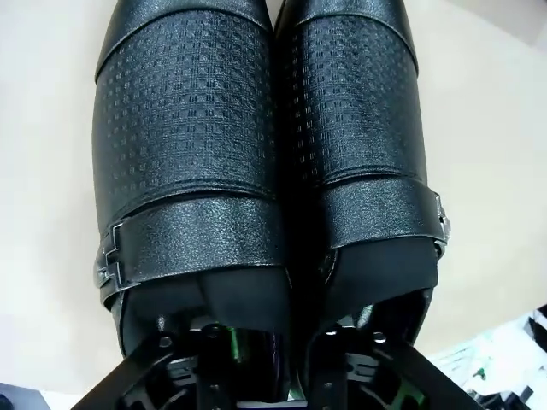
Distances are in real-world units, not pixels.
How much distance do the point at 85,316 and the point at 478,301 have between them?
0.36 metres

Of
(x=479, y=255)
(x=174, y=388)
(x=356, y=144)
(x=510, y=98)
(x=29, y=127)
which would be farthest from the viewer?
(x=479, y=255)

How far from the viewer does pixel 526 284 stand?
0.30 m

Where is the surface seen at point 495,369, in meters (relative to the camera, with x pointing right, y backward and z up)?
(0.482, -0.483, -0.347)

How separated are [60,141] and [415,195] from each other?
18.1cm

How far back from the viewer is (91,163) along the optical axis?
0.498 feet

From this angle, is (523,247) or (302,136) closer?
(302,136)

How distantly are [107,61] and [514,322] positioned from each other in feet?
2.63

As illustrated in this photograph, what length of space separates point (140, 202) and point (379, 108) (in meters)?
0.10

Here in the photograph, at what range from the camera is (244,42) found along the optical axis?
109 millimetres

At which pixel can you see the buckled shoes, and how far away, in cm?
(257,171), 10.0 cm

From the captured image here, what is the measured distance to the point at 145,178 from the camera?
0.10 meters

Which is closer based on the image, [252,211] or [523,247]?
[252,211]

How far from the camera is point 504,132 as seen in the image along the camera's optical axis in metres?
0.21

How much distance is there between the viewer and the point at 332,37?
11.6 cm

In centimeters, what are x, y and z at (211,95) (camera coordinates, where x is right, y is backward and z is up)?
(-2.2, -10.2, 4.0)

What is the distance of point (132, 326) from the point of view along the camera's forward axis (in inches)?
3.95

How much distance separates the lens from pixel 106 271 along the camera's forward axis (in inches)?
3.91
